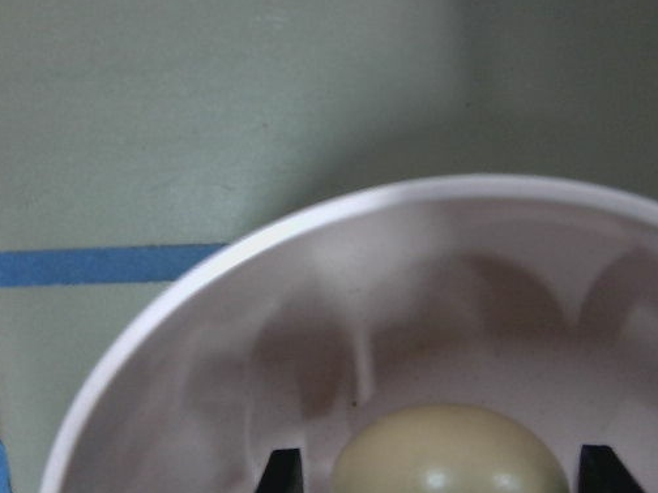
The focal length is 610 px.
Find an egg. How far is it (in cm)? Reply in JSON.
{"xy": [441, 485], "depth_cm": 14.3}
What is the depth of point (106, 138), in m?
0.154
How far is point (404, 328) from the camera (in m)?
0.160
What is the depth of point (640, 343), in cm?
14.3
